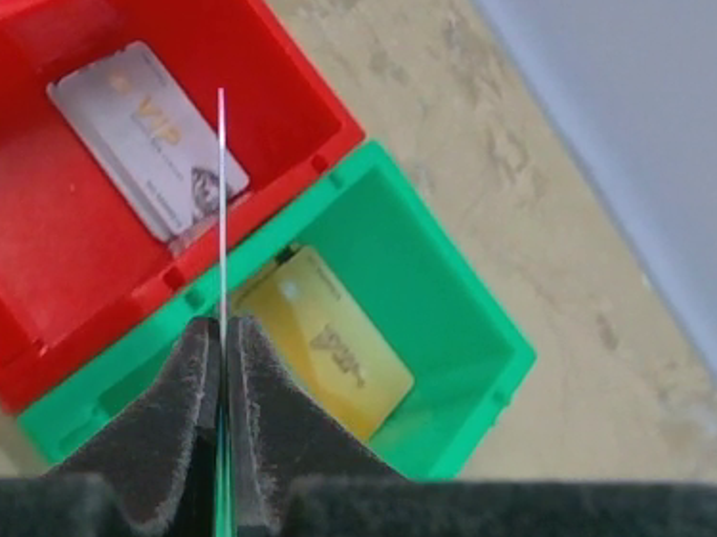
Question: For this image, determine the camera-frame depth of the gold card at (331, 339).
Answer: Roughly 39.4 centimeters from the viewpoint.

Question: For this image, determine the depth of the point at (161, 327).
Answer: Roughly 27.2 centimeters from the viewpoint.

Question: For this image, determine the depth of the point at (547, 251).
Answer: Roughly 54.1 centimeters from the viewpoint.

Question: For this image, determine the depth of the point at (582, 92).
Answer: Roughly 61.0 centimeters from the viewpoint.

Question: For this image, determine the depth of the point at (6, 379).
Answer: Roughly 27.2 centimeters from the viewpoint.

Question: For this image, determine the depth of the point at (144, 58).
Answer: Roughly 38.4 centimeters from the viewpoint.

